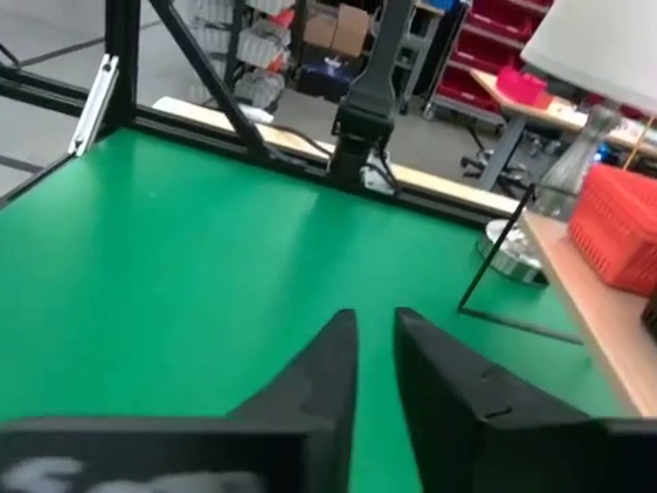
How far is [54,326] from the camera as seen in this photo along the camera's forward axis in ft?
1.180

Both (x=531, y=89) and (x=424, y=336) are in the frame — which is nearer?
(x=424, y=336)

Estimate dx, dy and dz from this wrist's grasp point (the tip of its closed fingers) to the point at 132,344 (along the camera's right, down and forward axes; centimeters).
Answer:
(-17.4, 6.1, 25.9)

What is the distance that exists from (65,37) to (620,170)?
4.197 m

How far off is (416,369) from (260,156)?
2.138ft

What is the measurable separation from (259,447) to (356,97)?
25.90 inches

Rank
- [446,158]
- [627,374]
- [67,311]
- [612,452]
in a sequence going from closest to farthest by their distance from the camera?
[612,452] → [627,374] → [67,311] → [446,158]

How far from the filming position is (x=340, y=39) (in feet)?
12.994

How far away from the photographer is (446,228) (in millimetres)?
717

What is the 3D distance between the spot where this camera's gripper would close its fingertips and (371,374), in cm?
32.3

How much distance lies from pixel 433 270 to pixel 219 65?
2656 mm

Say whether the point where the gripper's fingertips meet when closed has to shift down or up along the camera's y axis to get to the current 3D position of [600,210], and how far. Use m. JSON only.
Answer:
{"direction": "up", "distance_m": 0.051}

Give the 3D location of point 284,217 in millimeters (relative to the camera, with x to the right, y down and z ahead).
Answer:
(-59, -39, 600)

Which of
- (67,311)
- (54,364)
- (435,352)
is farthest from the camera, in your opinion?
(67,311)

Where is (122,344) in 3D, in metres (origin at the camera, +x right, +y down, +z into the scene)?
(-0.169, 0.081, 0.365)

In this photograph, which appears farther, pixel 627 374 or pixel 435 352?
pixel 627 374

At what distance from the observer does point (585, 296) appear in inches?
13.67

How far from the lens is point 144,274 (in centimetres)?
43.8

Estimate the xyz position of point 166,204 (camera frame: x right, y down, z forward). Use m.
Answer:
(-0.198, -0.051, 0.546)

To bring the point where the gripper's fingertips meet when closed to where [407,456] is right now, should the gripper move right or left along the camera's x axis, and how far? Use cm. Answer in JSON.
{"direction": "right", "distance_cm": 5.2}

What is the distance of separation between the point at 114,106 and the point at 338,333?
686 mm

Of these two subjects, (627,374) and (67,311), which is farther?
(67,311)

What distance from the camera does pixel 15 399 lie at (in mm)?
304

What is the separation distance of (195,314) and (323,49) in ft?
13.257

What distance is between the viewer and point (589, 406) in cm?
46.2

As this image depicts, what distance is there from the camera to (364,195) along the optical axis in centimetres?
71.9

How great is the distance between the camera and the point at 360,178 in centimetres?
71.0
